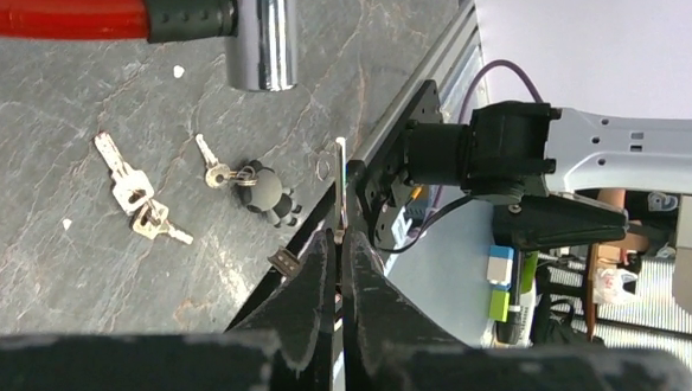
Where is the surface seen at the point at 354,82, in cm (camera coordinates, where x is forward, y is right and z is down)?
(44.1, 0.8, -9.8)

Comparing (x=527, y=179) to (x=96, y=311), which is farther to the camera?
(x=527, y=179)

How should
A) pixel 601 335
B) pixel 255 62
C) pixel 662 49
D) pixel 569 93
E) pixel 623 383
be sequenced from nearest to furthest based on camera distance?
pixel 623 383 → pixel 255 62 → pixel 662 49 → pixel 569 93 → pixel 601 335

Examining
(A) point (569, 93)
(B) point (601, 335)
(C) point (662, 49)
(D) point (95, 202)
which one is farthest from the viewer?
(B) point (601, 335)

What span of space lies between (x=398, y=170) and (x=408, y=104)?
7.7 cm

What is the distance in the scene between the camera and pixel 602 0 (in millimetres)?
636

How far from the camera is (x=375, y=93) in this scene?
473 millimetres

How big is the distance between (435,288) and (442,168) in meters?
0.212

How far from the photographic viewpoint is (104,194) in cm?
24.3

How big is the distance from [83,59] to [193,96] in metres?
0.067

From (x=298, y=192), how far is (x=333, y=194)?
0.053m

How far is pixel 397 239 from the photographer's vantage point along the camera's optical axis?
0.531 m

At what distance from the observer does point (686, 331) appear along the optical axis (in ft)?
12.846

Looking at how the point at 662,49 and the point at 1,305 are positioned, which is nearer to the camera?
the point at 1,305

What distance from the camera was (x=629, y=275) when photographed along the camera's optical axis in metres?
3.046

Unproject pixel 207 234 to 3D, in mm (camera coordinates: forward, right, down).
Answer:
(305, -82, 23)

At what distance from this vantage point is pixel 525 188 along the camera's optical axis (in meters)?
0.451

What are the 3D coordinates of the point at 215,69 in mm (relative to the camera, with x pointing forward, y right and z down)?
(297, -76, -74)

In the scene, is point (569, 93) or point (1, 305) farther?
point (569, 93)

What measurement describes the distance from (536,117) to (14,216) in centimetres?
38.3

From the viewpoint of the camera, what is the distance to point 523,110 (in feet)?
1.451

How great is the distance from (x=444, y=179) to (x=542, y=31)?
1.102ft

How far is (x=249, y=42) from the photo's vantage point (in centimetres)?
16.1
